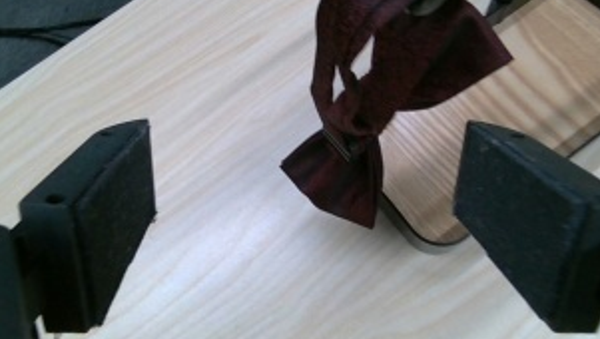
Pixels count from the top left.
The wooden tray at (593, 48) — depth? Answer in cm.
28.0 cm
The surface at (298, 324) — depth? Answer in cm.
25.7 cm
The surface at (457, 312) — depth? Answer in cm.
24.8 cm
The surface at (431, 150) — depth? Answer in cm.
27.2 cm
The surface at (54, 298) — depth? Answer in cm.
7.3 cm
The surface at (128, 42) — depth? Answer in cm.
35.4 cm
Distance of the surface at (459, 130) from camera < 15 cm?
No
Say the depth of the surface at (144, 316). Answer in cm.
27.1 cm
